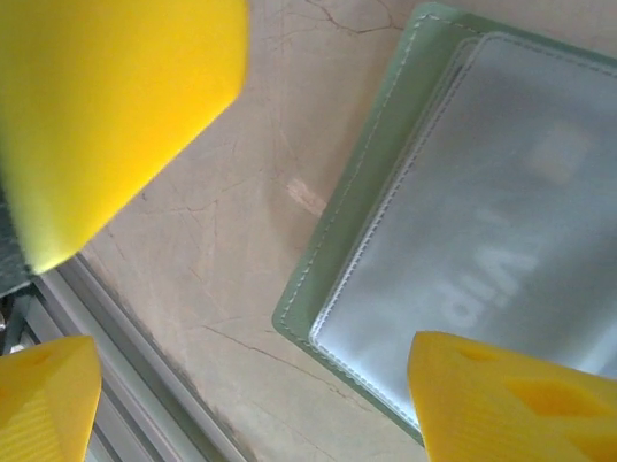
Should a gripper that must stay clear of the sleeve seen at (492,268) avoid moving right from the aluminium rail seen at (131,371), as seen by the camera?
yes
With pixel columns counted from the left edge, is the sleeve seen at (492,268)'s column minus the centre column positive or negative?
positive
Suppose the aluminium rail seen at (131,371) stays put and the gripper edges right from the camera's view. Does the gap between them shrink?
no
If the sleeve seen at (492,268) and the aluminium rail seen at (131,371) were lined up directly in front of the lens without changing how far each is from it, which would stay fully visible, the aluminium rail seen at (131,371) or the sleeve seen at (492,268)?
the sleeve
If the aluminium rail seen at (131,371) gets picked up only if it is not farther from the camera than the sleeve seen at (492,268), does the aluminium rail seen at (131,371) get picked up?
no
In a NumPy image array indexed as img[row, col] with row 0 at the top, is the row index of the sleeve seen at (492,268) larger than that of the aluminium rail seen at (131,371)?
no
